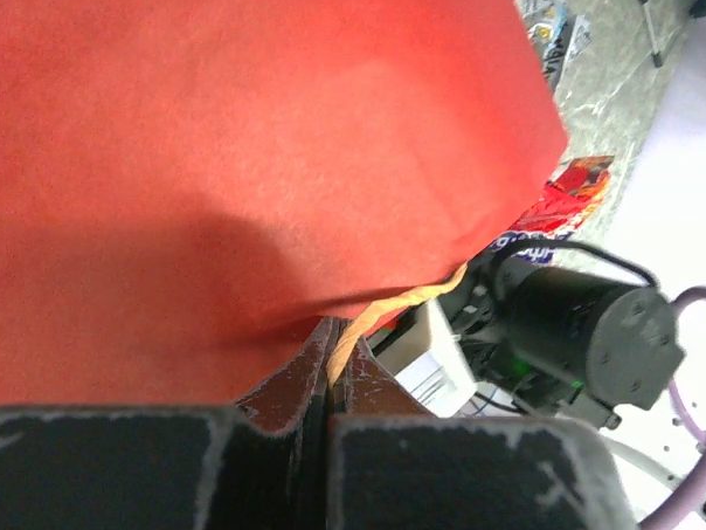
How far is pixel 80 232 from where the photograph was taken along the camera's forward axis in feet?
0.46

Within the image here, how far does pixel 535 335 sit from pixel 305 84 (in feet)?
0.53

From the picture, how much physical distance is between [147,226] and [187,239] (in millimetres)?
13

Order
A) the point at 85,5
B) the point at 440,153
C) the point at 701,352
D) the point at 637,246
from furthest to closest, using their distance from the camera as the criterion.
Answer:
the point at 637,246 → the point at 701,352 → the point at 440,153 → the point at 85,5

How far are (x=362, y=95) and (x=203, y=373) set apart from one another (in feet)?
0.36

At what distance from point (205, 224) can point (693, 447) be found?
0.33 metres

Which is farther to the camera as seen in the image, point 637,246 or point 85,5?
point 637,246

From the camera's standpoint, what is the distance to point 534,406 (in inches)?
11.71

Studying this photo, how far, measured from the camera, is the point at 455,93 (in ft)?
0.57

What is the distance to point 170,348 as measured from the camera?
0.489 feet

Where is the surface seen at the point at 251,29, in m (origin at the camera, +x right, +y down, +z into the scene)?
(-0.032, -0.075, 0.147)

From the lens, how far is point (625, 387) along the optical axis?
209mm

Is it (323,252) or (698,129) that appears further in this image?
(698,129)

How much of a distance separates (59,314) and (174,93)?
3.00 inches

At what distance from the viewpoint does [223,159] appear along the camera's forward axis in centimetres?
15.0

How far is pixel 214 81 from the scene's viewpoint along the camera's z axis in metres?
0.14

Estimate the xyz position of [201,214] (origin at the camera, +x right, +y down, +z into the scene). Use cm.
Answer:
(-4.9, -1.6, 15.0)

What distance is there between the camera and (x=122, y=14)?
13.8cm

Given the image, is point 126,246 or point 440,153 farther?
point 440,153

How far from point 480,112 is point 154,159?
0.12 m

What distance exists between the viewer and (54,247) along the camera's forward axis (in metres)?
0.14

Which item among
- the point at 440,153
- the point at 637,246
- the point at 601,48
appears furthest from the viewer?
the point at 637,246

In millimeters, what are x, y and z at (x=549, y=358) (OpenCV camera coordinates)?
(97, 46, 223)
